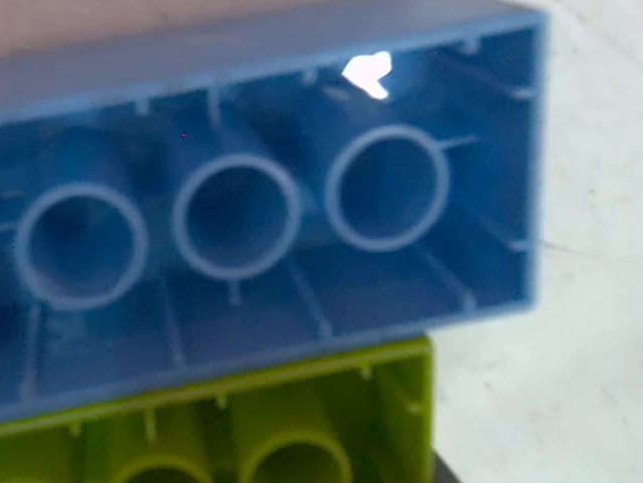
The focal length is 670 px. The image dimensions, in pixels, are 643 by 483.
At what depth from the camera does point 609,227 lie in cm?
11.4

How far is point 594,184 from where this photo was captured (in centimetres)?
11.0

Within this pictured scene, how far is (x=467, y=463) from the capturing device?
5.00 inches

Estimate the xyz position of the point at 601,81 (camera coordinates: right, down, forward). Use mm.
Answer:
(37, -22, 102)

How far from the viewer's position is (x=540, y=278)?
114 mm

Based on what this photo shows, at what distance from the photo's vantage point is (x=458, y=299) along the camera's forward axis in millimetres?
81

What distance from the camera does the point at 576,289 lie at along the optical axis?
0.117 metres

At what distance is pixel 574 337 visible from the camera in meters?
0.122

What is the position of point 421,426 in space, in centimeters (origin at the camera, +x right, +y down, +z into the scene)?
(0.9, 1.8, 8.2)

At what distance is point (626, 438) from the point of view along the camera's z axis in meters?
0.136

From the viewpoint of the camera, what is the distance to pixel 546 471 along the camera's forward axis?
13.4 cm
